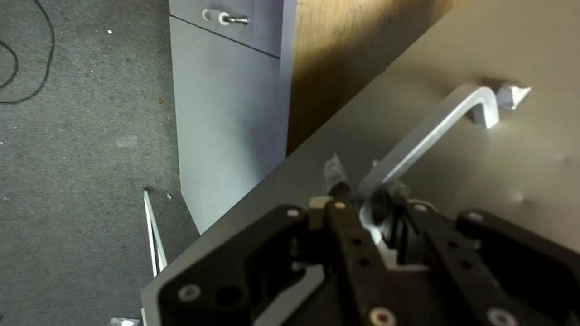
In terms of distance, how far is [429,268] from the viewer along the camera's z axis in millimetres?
98

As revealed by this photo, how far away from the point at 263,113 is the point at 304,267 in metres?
0.346

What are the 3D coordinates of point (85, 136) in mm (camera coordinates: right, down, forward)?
(-709, -88, 1140)

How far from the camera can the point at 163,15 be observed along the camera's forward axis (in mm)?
1087

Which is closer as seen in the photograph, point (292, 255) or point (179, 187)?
point (292, 255)

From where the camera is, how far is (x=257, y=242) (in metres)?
0.102

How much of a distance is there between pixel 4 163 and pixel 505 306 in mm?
1393

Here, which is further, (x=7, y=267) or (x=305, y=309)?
(x=7, y=267)

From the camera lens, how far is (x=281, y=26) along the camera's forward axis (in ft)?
1.241

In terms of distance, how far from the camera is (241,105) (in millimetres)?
529

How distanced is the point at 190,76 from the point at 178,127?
32.1 centimetres

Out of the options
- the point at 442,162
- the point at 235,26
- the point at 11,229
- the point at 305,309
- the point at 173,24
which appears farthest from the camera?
the point at 11,229

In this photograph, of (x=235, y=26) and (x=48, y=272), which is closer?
(x=235, y=26)

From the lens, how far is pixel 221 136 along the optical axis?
66.1 cm

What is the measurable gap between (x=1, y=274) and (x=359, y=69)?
1.478 meters

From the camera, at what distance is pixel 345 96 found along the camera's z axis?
412 millimetres

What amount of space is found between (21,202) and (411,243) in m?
1.411

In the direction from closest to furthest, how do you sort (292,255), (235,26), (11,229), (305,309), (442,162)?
1. (305,309)
2. (292,255)
3. (442,162)
4. (235,26)
5. (11,229)

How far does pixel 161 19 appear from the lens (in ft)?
3.577

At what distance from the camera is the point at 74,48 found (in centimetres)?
102.3

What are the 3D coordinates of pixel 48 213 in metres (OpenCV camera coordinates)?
(-0.873, 0.186, 1.191)

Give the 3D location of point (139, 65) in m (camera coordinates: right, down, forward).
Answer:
(-0.515, -0.325, 1.121)

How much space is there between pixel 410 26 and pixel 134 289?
157.3cm
